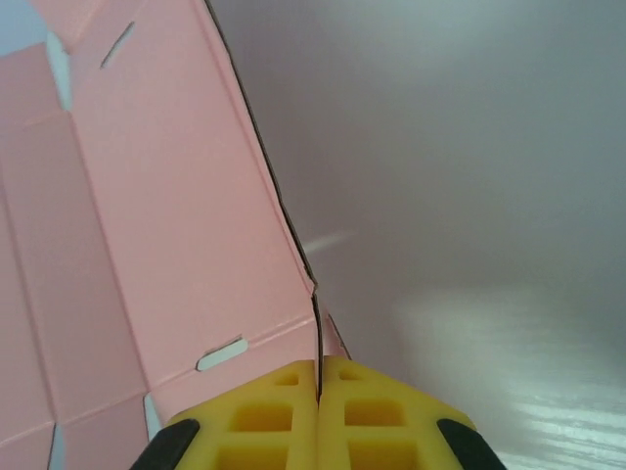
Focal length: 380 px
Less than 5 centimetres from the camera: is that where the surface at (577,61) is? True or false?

False.

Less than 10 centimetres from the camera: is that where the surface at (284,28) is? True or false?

False.

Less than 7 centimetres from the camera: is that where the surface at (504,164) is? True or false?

False.

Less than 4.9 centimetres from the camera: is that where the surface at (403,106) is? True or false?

False.

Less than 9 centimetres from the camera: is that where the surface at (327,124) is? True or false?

False.

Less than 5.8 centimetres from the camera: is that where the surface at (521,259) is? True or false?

False.

